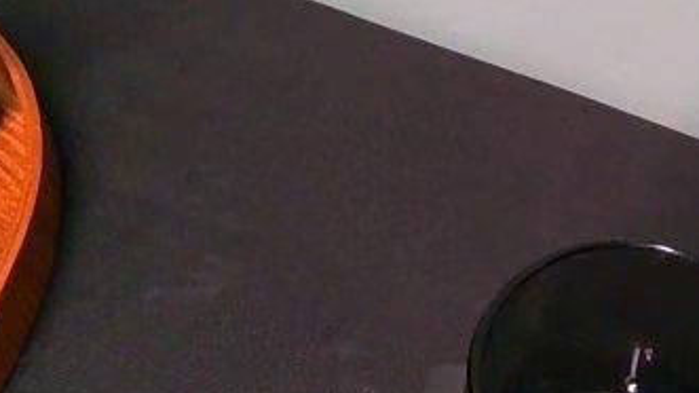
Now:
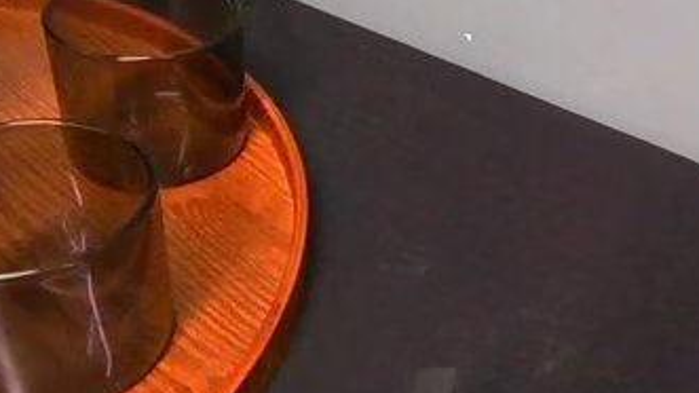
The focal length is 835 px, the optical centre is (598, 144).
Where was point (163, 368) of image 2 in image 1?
out of view
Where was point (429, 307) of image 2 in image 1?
[206, 350]
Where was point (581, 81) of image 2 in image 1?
[469, 14]
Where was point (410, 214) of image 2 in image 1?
[209, 212]
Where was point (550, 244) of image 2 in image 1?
[399, 241]
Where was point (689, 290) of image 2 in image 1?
hidden
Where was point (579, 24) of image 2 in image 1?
out of view
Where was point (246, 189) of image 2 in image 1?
out of view
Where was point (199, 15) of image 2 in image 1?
out of view
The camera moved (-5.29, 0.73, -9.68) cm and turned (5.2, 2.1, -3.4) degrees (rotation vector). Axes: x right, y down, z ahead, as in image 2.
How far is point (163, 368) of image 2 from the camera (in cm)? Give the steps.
Match in image 1: out of view, so can't triangulate
Depth ≈ 25.8 cm
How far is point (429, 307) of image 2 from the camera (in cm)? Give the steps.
Match in image 1: (206, 350)
Lens distortion: small
Without the rotation = (206, 350) rotated by (-5.2, -2.1, 3.4) degrees = (143, 411)
Shift in x = 143 − 429 = -286 px
Pixels from centre = 143 − 598 = -455 px
Depth = (focal length × move right − pixels from centre × move ahead) / shift = (835 × (-5.29) − (-455) × (-9.68)) / (-286) = (-4417.15 − 4404.4) / (-286) = -8821.55 / (-286) = 30.8 cm
